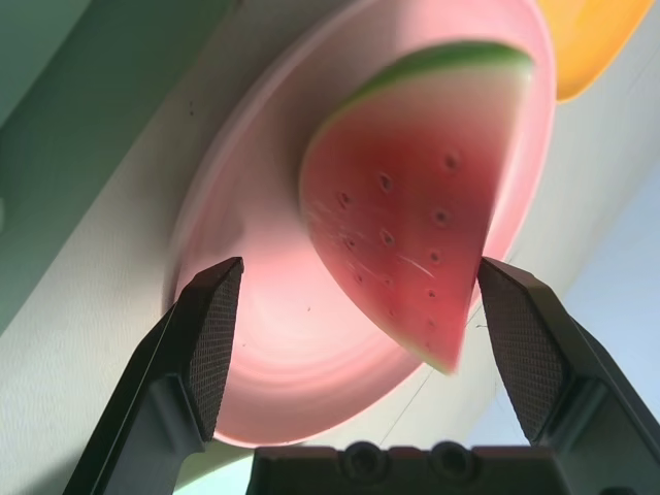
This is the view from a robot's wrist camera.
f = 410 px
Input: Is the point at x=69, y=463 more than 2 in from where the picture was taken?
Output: Yes
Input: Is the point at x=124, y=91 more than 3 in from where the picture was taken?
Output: Yes
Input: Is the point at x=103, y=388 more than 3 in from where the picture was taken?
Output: Yes
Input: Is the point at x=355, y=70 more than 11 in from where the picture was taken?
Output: No
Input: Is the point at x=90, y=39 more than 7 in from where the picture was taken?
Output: No
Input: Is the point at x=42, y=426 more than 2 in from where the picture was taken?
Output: Yes
